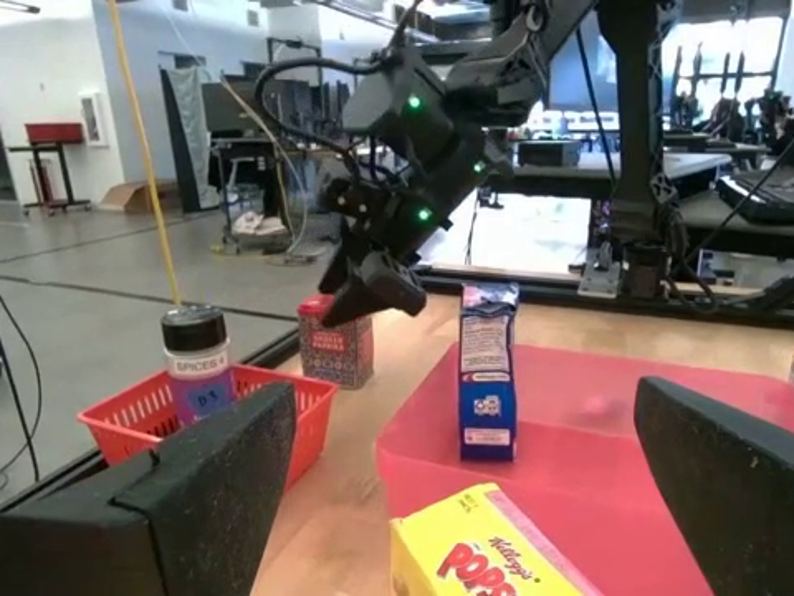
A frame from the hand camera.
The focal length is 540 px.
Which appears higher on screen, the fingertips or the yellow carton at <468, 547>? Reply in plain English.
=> In the picture, the fingertips appear higher than the yellow carton at <468, 547>.
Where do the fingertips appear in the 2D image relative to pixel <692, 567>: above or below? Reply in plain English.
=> In the 2D image, the fingertips are above pixel <692, 567>.
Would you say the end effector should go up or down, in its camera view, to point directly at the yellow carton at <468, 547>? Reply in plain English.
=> It has to go down to point at the yellow carton.
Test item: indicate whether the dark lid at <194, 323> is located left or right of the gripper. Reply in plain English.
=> It's left for the dark lid at <194, 323>.
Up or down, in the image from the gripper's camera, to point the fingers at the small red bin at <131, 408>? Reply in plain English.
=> It's down.
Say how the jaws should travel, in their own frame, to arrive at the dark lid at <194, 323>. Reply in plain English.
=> The TCP reaches the dark lid at <194, 323> after a tool-frame translation of 0.166 m to the left, 0.087 m down and 0.253 m forward.
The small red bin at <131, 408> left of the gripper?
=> yes
